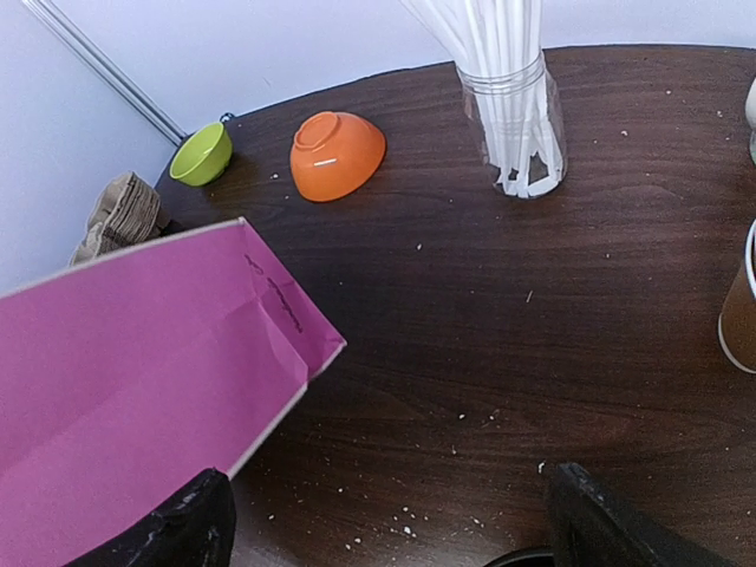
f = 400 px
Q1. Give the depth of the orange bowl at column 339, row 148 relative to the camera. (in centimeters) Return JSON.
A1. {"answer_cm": 40.0}

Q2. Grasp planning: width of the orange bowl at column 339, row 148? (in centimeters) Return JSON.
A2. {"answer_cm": 10.1}

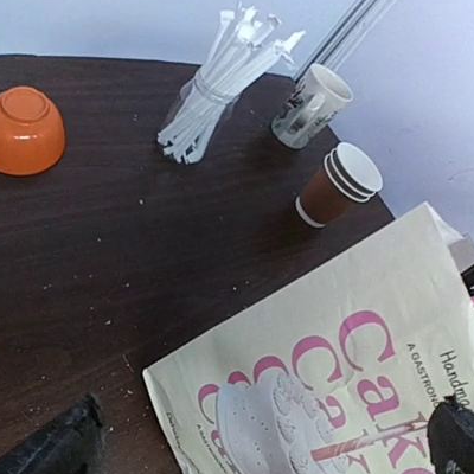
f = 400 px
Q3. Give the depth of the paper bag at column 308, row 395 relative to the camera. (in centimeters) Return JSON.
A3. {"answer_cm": 22.1}

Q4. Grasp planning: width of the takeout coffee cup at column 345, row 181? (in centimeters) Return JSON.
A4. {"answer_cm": 7.1}

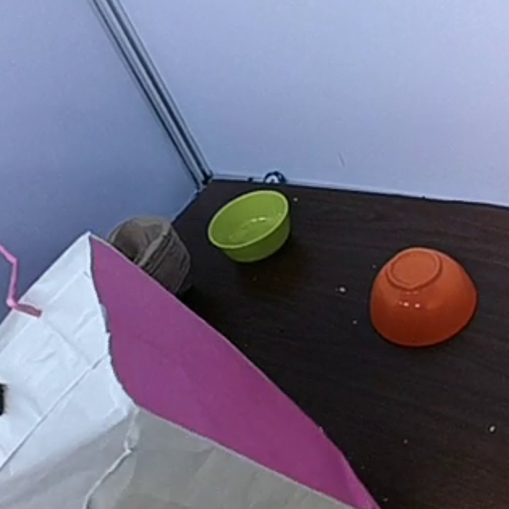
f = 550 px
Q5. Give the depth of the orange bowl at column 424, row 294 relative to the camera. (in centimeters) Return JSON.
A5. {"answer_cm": 52.3}

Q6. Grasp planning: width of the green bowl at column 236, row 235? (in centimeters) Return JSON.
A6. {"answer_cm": 10.6}

